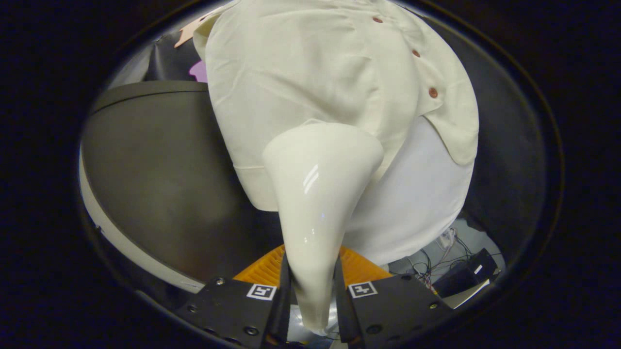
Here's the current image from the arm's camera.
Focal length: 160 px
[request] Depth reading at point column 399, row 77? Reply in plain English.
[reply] About 0.11 m from the camera.
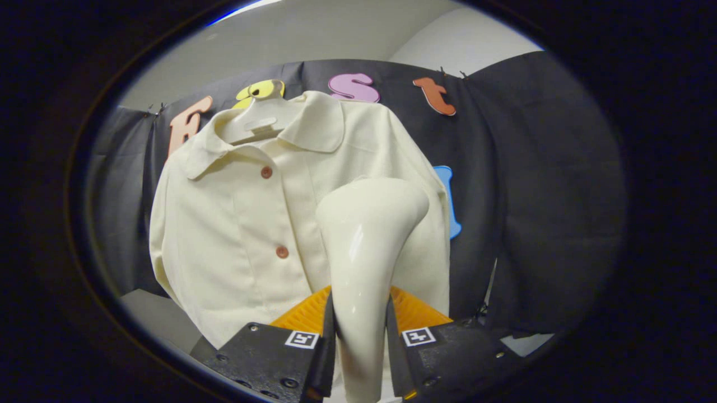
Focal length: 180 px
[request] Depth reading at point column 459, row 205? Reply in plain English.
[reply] About 0.60 m from the camera.
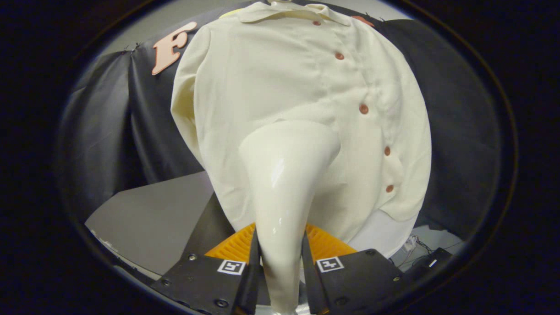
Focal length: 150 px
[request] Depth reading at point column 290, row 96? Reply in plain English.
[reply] About 0.17 m from the camera.
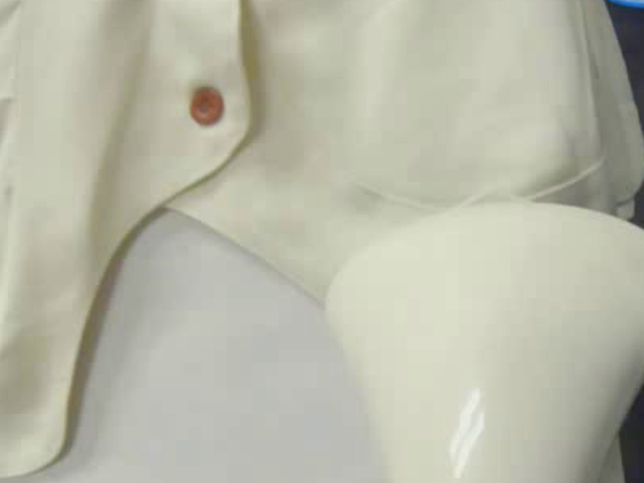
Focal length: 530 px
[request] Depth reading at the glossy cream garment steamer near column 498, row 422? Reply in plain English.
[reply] About 0.10 m from the camera.
